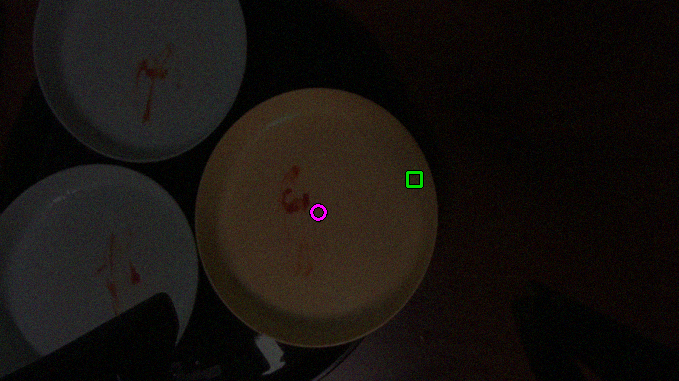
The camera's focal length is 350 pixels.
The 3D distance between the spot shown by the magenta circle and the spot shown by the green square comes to 7.5 centimeters.
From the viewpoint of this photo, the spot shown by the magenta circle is 26.2 centimeters away.
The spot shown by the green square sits 24.0 centimeters from the camera.
